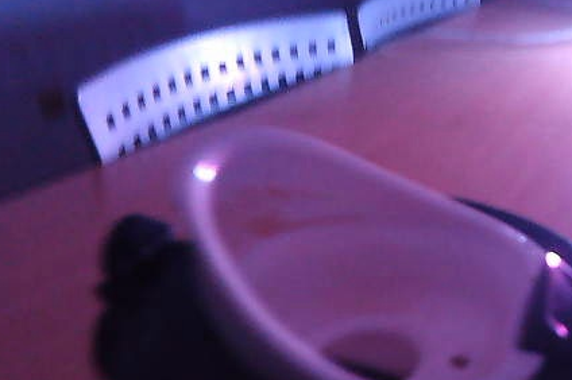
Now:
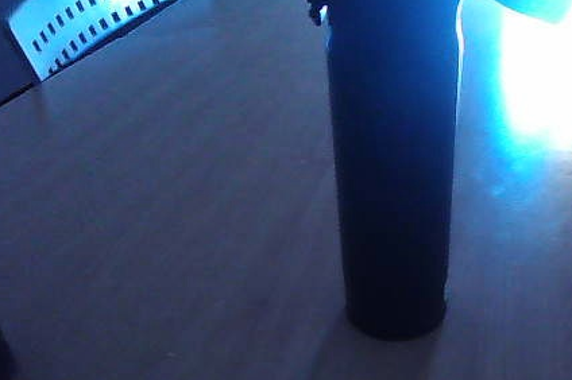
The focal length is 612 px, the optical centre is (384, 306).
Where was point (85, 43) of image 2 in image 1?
[175, 124]
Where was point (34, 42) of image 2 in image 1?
[108, 118]
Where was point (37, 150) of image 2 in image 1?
[24, 269]
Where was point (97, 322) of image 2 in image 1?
out of view
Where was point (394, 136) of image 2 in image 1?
out of view
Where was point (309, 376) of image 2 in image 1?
out of view
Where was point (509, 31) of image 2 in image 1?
out of view
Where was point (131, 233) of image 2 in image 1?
out of view
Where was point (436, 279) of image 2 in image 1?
out of view
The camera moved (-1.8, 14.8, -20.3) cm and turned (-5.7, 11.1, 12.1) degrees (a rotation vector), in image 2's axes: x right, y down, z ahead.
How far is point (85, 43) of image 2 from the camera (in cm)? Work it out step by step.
In image 1: (175, 124)
Lens distortion: small
Corrected for the turn = (175, 124) rotated by (5.7, -11.1, -12.1) degrees = (-25, 102)
Parallax in x = -25 − 85 = -110 px
Pixels from centre = -25 − 384 = -409 px
Depth = (focal length × move right − pixels from centre × move ahead) ÷ parallax = (612 × (-1.8) − (-409) × (-20.3)) ÷ (-110) = (-1101.6 − 8302.7) ÷ (-110) = -9404.3 ÷ (-110) = 85.5 cm
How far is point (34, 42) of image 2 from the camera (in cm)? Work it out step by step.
In image 1: (108, 118)
Lens distortion: small
Corrected for the turn = (108, 118) rotated by (5.7, -11.1, -12.1) degrees = (-111, 108)
Parallax in x = -111 − 34 = -145 px
Pixels from centre = -111 − 384 = -495 px
Depth = (focal length × move right − pixels from centre × move ahead) ÷ parallax = (612 × (-1.8) − (-495) × (-20.3)) ÷ (-145) = (-1101.6 − 10048.5) ÷ (-145) = -11150.1 ÷ (-145) = 76.9 cm
